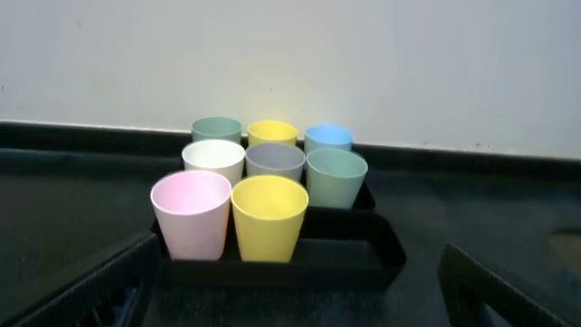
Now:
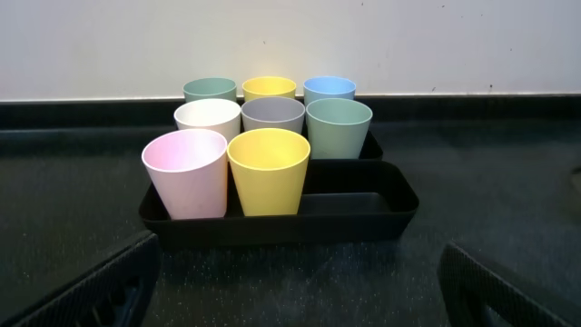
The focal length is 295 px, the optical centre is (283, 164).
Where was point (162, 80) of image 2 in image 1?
[171, 115]
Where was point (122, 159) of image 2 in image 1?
[125, 189]
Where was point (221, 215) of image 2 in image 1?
[219, 256]
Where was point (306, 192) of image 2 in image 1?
[300, 238]
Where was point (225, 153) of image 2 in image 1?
[229, 199]
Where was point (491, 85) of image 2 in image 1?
[478, 144]
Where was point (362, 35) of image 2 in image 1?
[362, 91]
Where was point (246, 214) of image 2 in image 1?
[243, 259]
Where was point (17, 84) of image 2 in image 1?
[32, 107]
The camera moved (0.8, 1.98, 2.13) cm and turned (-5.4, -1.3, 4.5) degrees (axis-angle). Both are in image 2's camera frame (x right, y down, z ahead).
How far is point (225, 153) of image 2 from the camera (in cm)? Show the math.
Same point in image 1: (229, 199)
Lens distortion: small
Corrected for the turn = (229, 199) rotated by (5.4, 1.3, -4.5) degrees = (238, 175)
Shift in y = 175 - 153 = 22 px
Pixels from centre = 175 - 164 = 11 px
Depth = (focal length × move down - pixels from centre × move ahead) / shift = (295 × 1.98 - 11 × 2.13) / 22 = (584.1 - 23.43) / 22 = 560.67 / 22 = 25.5 cm
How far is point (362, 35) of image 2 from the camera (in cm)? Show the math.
Same point in image 1: (362, 91)
Lens distortion: small
Corrected for the turn = (362, 91) rotated by (5.4, 1.3, -4.5) degrees = (364, 54)
Shift in y = 54 - 35 = 19 px
Pixels from centre = 54 - 164 = -110 px
Depth = (focal length × move down - pixels from centre × move ahead) / shift = (295 × 1.98 - (-110) × 2.13) / 19 = (584.1 - (-234.3)) / 19 = 818.4 / 19 = 43.1 cm
